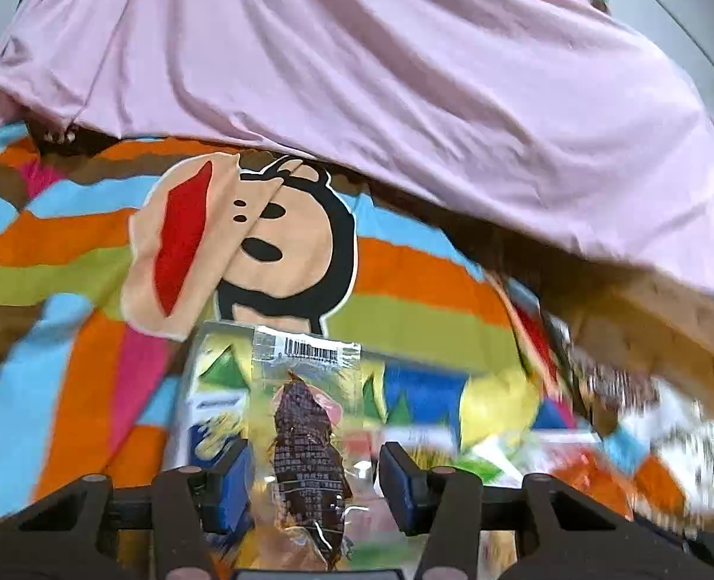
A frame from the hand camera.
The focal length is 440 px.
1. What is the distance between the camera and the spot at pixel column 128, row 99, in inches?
~22.7 in
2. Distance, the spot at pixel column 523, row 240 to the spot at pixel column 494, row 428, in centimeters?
~60.1 cm
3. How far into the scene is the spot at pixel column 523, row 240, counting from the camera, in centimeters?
~90.2 cm
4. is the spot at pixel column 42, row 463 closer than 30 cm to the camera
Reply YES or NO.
YES
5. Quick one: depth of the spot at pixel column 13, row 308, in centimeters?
~23.7 cm
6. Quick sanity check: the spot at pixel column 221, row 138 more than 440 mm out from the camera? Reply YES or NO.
YES
